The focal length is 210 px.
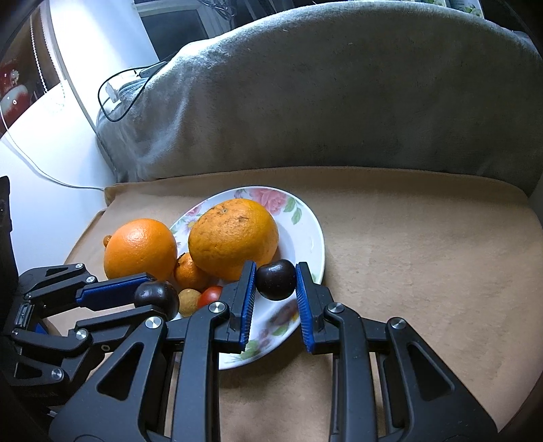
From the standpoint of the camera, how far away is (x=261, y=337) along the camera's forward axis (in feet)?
0.39

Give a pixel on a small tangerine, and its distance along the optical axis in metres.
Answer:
(190,274), 0.167 metres

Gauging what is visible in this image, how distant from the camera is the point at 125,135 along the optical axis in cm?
30.7

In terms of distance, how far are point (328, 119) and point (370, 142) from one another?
48 millimetres

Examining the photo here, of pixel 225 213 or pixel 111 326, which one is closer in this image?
pixel 111 326

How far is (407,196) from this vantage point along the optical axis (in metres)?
0.17

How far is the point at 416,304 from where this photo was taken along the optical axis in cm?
11.5

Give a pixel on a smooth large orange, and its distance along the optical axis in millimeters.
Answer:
[141,250], 139 millimeters

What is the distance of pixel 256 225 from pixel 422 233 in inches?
5.54

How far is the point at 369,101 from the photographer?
0.496ft

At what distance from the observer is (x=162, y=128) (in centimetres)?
25.7

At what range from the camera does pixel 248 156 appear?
0.789ft

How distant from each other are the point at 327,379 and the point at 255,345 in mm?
55

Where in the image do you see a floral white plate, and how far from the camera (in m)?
(309,231), 0.161 m

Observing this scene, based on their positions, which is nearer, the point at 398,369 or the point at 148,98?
the point at 398,369

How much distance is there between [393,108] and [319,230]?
12.8cm

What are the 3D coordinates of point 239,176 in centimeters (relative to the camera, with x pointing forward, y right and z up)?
(26.1, -4.3, 4.8)

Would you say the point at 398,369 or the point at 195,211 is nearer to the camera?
the point at 398,369

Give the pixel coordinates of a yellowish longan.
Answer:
(189, 301)

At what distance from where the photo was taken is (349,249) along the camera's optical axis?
0.543ft

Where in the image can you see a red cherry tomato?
[210, 295]

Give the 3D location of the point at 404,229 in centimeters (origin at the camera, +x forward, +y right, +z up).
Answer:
(15.6, 11.3, -1.3)

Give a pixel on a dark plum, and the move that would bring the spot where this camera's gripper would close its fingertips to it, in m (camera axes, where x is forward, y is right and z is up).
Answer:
[157,298], offset (-0.037, -0.063, -0.008)
